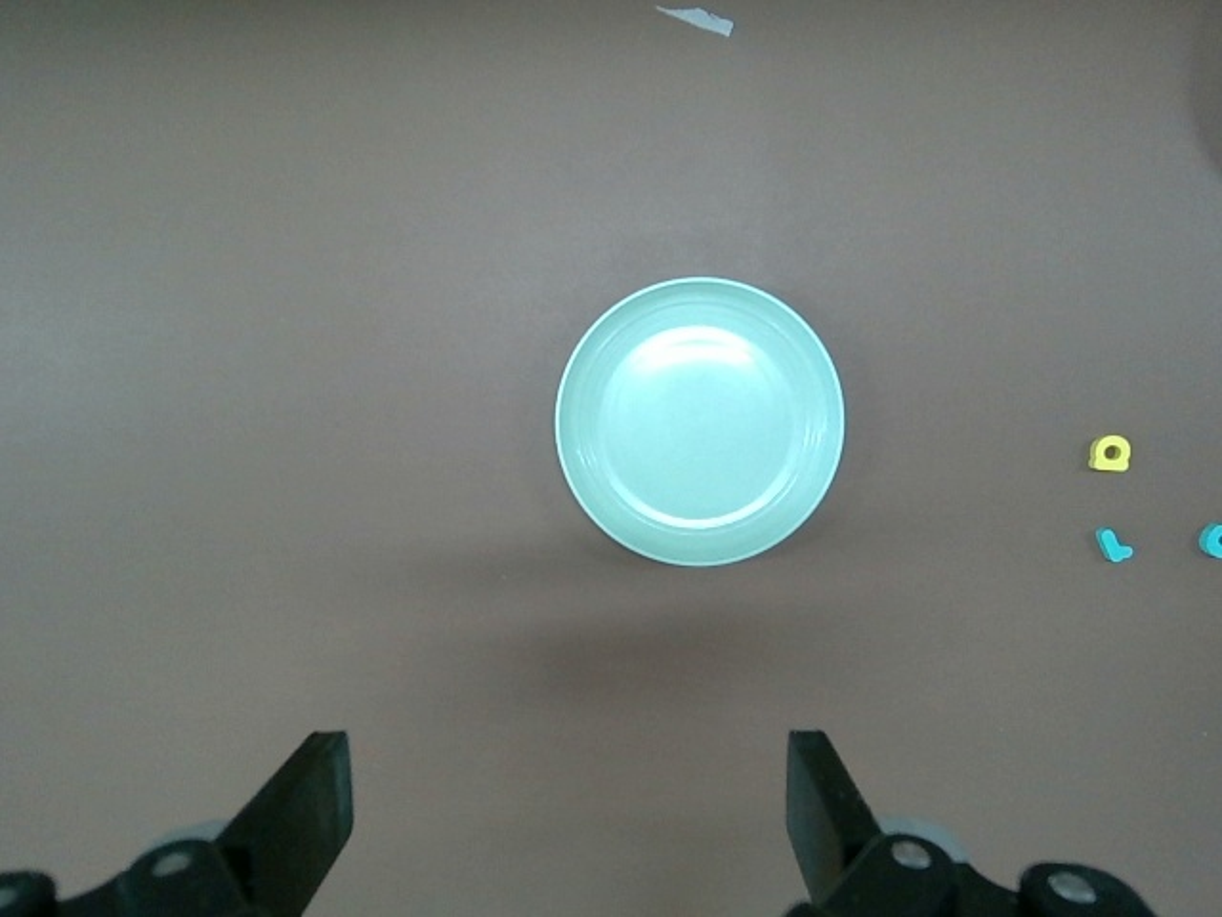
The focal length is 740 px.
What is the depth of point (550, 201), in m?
0.52
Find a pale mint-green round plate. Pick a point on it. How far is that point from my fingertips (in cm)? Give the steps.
Where the fingertips would meet: at (570, 746), depth ≈ 16.4 cm
Pale mint-green round plate: at (697, 402), depth ≈ 52.5 cm
Ahead = object depth - fingertip depth = 52.5 - 16.4 = 36.1 cm
Right of the fingertips ≈ 6.8 cm
Down from the fingertips ≈ -10.8 cm
Distance = √(ahead² + right² + down²) = √(36.1² + 6.8² + (-10.8)²) = 38.3 cm
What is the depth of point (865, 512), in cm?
53.5
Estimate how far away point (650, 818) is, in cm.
56.6
